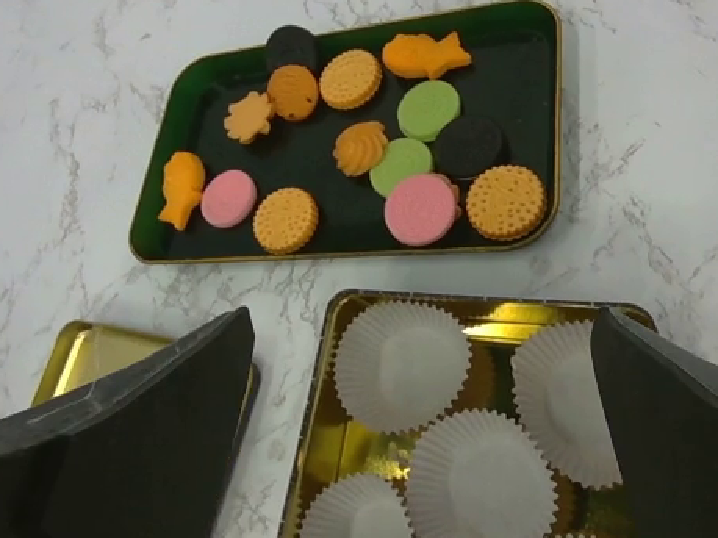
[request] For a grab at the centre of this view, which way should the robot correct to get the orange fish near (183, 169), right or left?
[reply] Left
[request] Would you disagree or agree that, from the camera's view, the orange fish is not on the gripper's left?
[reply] Disagree
